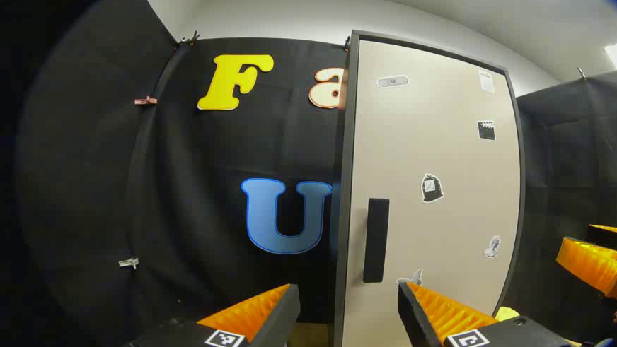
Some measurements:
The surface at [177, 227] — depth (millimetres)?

747

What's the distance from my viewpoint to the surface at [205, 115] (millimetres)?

800

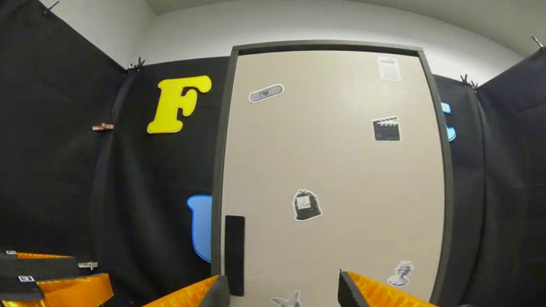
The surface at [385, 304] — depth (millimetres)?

81

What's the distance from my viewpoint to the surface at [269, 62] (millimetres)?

421

